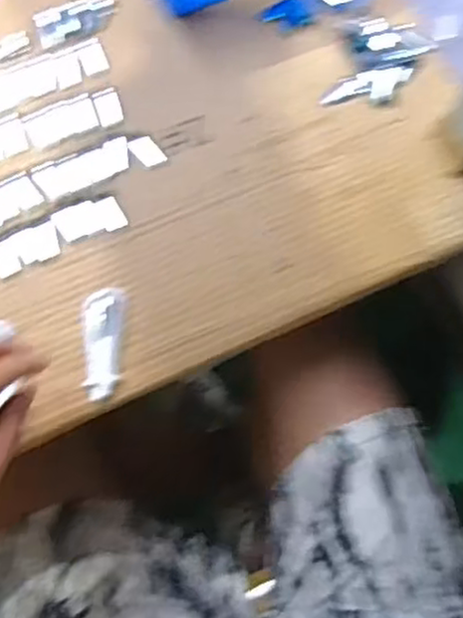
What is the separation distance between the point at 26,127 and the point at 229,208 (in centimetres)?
17.5

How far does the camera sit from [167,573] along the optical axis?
0.67 m

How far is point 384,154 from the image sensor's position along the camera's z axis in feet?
1.85

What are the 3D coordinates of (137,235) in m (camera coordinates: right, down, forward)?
(-0.073, -0.059, 0.555)

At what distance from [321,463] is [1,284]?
12.15 inches

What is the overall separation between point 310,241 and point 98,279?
0.542 ft

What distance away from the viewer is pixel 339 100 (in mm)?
567

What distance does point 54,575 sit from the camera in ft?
2.06

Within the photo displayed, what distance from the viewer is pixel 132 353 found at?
53.2 cm

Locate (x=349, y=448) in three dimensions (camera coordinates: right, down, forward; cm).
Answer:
(10.2, 11.7, 62.7)

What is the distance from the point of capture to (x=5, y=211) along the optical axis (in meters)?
0.55

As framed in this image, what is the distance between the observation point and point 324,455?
2.095 feet

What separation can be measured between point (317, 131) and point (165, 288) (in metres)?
0.18

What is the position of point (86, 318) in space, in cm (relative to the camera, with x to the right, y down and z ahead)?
(-10.7, 0.5, 53.6)

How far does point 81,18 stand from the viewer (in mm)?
575

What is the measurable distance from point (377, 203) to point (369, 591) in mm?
316

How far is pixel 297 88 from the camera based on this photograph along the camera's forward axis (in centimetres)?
57.0

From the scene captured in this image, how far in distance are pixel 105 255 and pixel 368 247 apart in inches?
8.03
